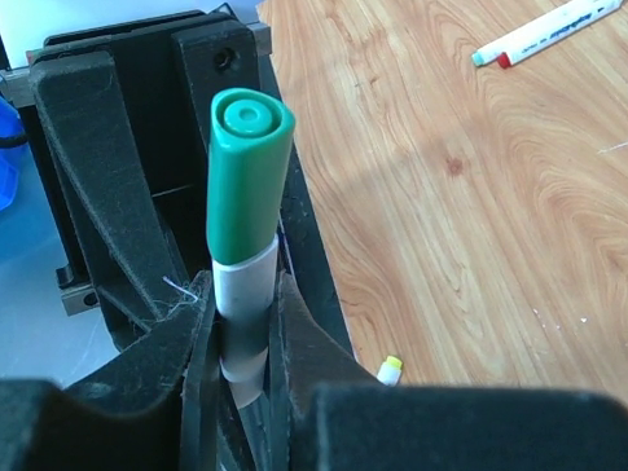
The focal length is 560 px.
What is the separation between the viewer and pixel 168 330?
0.328 feet

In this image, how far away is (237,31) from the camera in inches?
5.95

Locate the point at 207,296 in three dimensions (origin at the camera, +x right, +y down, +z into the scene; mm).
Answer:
(-23, 13, 120)

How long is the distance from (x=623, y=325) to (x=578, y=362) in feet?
0.108

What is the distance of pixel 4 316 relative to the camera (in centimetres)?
57.1

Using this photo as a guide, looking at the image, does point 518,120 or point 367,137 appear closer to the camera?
point 518,120

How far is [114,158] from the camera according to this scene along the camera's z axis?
142 millimetres

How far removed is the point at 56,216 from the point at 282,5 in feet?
1.707

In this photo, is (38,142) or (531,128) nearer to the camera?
(38,142)

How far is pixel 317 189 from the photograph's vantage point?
47.2 centimetres

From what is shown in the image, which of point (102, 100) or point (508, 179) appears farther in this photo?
point (508, 179)

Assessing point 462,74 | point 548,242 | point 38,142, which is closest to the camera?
point 38,142

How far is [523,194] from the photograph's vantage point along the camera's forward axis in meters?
0.391

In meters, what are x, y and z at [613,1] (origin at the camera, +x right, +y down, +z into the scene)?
(0.224, -0.176, 0.427)

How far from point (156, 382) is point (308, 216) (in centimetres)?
40.5

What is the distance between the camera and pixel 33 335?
0.536 meters

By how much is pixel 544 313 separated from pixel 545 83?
18.3 centimetres

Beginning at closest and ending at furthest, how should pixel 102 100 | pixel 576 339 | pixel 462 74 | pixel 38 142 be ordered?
1. pixel 102 100
2. pixel 38 142
3. pixel 576 339
4. pixel 462 74

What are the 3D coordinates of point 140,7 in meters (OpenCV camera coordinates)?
(-0.050, -0.067, 0.156)

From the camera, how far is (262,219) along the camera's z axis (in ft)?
0.282

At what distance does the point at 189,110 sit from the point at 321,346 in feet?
0.305

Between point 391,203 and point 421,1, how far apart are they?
0.730 ft

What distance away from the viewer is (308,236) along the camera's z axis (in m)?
0.468
